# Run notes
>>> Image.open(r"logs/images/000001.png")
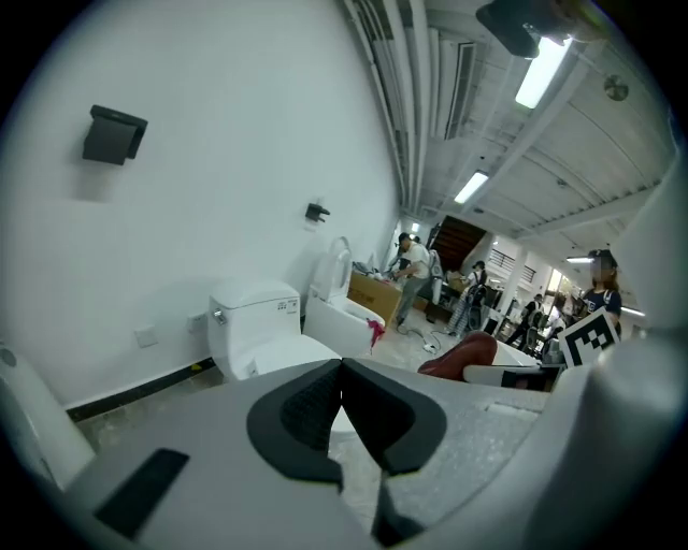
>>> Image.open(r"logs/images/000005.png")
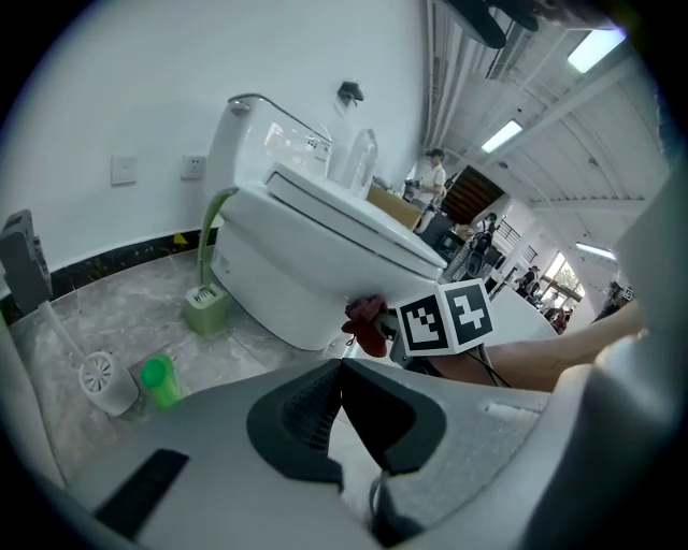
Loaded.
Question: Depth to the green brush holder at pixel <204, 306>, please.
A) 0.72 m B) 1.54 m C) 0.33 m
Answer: C)

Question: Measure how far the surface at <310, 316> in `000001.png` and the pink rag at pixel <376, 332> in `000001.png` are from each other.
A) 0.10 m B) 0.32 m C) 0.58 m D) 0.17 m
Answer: C)

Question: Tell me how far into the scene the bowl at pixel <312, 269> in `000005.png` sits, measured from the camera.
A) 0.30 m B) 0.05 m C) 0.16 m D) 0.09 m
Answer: A)

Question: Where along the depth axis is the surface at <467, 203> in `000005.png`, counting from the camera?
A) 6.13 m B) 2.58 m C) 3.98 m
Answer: C)

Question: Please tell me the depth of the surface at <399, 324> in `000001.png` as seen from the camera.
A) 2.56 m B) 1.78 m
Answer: A)

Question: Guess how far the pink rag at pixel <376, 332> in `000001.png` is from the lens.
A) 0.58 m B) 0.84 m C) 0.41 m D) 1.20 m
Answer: D)

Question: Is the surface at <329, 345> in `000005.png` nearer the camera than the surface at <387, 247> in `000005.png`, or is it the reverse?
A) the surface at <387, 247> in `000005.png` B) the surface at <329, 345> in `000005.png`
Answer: A)

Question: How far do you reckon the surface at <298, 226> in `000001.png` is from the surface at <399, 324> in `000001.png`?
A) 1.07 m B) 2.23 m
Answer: B)

